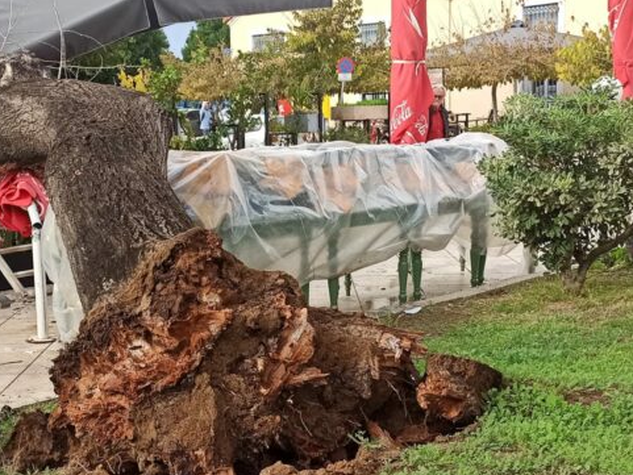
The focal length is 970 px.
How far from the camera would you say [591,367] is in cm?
538

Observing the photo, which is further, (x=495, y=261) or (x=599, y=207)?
(x=495, y=261)

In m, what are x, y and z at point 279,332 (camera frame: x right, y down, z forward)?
(-0.14, 0.36, 3.65)

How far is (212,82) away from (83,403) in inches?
1038

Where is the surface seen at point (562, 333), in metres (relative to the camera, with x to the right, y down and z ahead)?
(1.61, 0.64, 6.52)

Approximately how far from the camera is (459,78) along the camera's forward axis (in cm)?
3222

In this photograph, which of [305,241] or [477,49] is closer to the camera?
[305,241]

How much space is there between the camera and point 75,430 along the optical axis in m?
3.69

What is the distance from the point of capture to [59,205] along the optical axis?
4.54m

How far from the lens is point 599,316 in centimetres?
717

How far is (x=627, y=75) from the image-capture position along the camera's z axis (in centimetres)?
1328

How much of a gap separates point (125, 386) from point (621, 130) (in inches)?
207

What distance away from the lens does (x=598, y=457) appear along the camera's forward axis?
3688 millimetres

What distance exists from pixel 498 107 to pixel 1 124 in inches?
1285

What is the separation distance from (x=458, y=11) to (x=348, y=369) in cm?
3619

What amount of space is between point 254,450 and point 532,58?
94.5 feet

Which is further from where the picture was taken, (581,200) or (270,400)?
(581,200)

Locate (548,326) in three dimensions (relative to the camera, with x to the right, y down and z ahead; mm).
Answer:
(1580, 619, 6814)

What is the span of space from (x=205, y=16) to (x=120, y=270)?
4722mm

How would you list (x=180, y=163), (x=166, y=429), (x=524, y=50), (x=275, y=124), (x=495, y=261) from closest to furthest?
1. (x=166, y=429)
2. (x=180, y=163)
3. (x=495, y=261)
4. (x=275, y=124)
5. (x=524, y=50)

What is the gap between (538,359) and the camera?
5.66 metres

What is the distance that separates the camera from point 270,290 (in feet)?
12.2

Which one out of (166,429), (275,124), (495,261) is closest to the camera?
(166,429)
